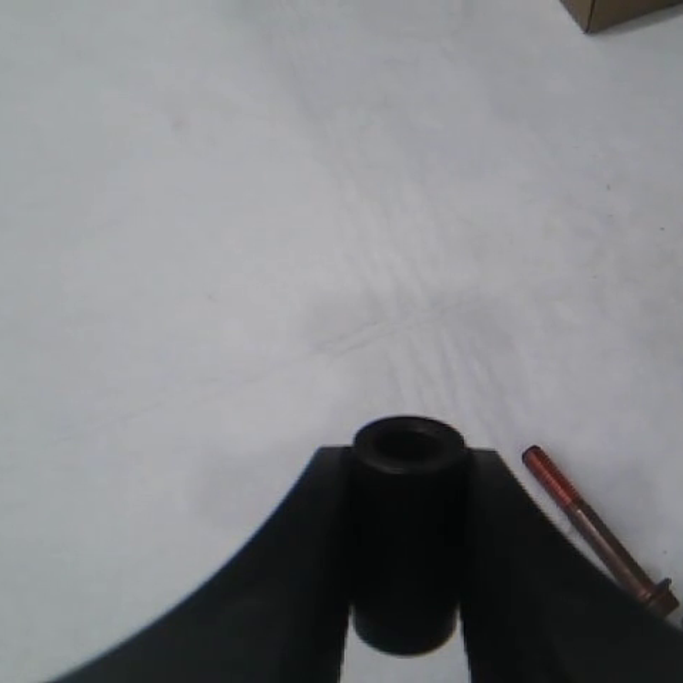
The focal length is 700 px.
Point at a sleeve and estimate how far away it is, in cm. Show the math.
Position in the image: (406, 548)
Endpoints: (404, 655), (414, 418)
Size in the image = √((414 − 404)² + (655 − 418)²) = 237 px
Physical size ≈ 3.7 cm
Distance from the camera = focal length × physical size / size in the image = 700 × 3.7 / 237 = 10.9 cm
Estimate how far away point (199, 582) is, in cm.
26.5
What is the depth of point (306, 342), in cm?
31.0
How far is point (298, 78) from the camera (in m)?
0.386
